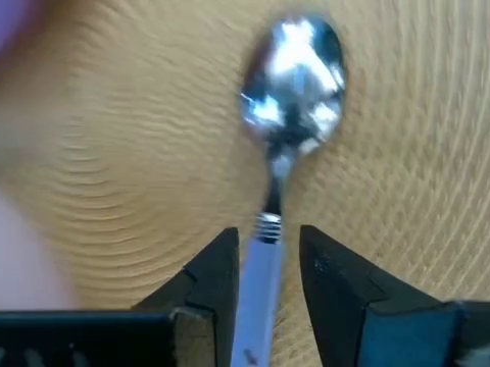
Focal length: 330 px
**Question:** sideways + vertical offset from gripper axis to the small metal spoon
Tell me briefly.
**Answer:** 0.3 inches right and 1.9 inches up in the gripper frame.

**Question:** How far must I push the gripper forward so the fingertips line up with the small metal spoon? Tell me briefly.
**Answer:** Roughly 0.5 inches.

